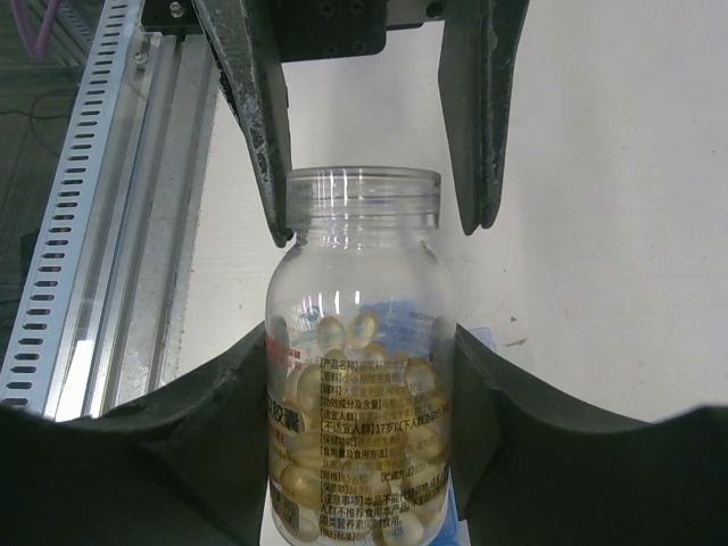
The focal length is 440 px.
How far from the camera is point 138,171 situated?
35.9cm

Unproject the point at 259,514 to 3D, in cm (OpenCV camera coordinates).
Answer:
(-2.8, 6.2, 11.4)

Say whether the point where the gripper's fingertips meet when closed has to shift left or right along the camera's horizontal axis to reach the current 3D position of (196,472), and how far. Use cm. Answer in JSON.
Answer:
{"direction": "left", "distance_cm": 2.6}

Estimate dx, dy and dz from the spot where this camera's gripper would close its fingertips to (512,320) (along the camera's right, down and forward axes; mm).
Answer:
(102, 13, 154)

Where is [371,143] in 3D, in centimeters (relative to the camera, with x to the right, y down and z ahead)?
(0.4, -10.5, 35.3)

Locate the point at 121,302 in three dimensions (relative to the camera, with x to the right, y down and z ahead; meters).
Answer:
(-0.180, 0.019, 0.324)

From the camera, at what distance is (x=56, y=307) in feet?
1.066

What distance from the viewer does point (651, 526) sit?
45 millimetres

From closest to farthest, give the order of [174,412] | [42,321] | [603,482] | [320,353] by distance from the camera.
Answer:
1. [603,482]
2. [174,412]
3. [320,353]
4. [42,321]

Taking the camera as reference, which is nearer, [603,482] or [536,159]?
[603,482]

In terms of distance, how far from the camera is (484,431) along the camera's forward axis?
0.304 ft

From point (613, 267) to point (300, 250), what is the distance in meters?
0.280

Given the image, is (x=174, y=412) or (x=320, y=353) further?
(x=320, y=353)

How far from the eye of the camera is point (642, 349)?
0.293 m

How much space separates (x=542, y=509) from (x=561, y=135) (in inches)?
13.49

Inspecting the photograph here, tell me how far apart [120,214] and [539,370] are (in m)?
0.333

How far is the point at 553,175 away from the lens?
33.7 cm

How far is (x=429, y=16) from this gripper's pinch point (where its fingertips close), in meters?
0.113

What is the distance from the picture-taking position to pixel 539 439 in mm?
64

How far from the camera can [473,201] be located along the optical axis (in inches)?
4.69

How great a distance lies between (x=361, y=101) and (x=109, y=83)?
22.7 centimetres

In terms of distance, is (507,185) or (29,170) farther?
(29,170)

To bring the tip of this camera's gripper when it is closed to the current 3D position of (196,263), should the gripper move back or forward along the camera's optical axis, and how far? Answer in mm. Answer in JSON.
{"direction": "forward", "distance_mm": 178}

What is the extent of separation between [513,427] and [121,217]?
35.5cm

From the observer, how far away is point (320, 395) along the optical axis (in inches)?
3.94

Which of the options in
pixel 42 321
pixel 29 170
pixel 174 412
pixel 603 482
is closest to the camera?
pixel 603 482

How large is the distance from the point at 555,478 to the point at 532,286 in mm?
269
